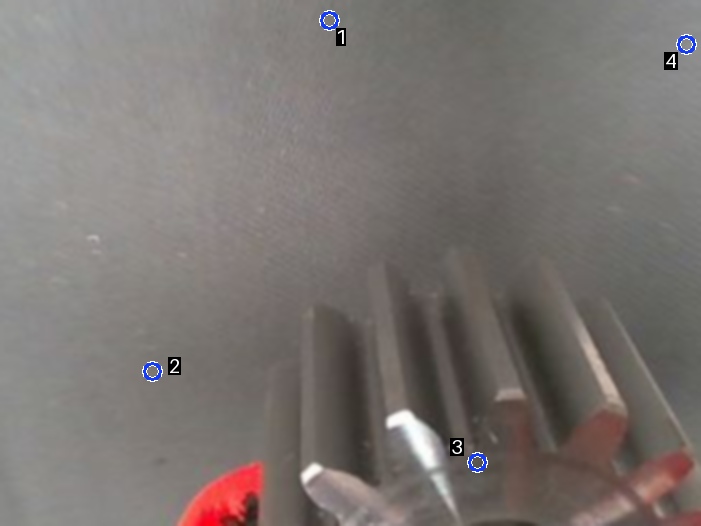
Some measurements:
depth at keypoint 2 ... 15cm.
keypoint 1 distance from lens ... 13cm.
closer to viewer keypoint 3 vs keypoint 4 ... Keypoint 3.
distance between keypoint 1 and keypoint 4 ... 5cm.
